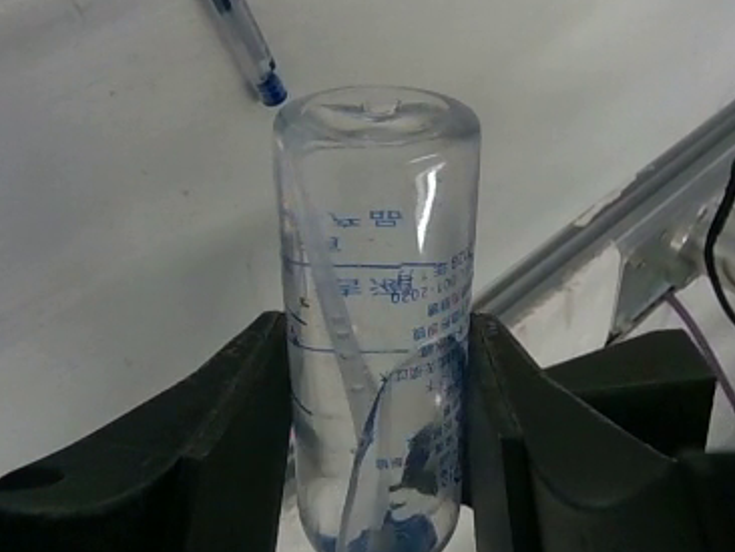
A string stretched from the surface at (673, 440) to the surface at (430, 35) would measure 15.7 centimeters.
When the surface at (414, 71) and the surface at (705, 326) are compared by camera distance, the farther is the surface at (705, 326).
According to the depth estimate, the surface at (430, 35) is 26.8 centimeters from the camera.
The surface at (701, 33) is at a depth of 39.9 centimeters.
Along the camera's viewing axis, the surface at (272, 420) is 12.4 centimeters out.
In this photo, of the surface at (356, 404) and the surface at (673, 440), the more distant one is the surface at (673, 440).
